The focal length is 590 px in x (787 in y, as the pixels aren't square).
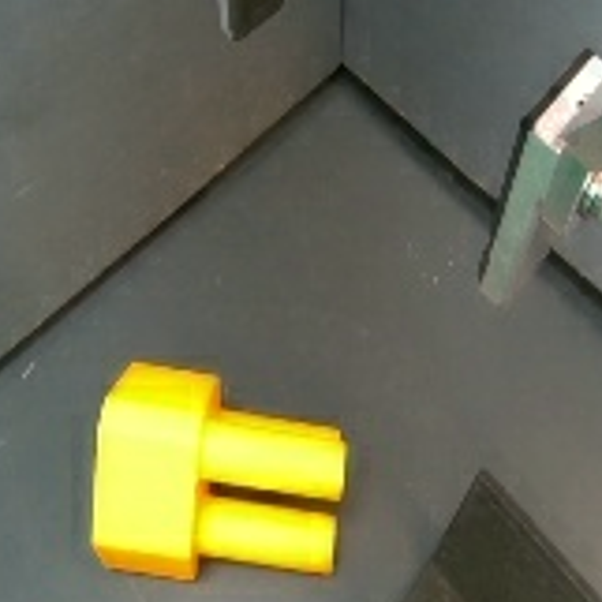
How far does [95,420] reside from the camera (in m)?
0.31

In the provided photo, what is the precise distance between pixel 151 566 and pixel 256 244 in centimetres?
14.7

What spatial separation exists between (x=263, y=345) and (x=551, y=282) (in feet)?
0.55

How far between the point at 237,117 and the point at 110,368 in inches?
5.40

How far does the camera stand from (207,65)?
0.35 meters

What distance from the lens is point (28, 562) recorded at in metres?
0.28

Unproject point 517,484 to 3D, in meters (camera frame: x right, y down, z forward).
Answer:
(0.106, 0.067, 0.285)

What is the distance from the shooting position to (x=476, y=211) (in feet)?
1.16

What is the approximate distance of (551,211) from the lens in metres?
0.12

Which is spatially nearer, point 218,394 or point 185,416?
point 185,416

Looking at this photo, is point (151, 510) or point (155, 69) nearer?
point (151, 510)

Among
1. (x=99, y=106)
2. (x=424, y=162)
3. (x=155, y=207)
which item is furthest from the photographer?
(x=424, y=162)

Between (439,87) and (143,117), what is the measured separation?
0.18 m

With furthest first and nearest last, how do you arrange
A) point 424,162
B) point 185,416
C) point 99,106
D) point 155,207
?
point 424,162, point 155,207, point 99,106, point 185,416

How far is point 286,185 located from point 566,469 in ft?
0.66

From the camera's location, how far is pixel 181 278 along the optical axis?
13.48 inches

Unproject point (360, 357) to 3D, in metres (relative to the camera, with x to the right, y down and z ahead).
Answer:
(0.032, 0.022, 0.317)

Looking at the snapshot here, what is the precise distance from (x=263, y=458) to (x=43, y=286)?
0.511 ft

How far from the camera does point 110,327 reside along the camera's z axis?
331mm

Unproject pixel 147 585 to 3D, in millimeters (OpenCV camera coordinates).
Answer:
(-69, 96, 275)

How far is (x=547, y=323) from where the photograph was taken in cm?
32.1

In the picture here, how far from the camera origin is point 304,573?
273 mm

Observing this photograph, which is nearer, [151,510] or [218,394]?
[151,510]
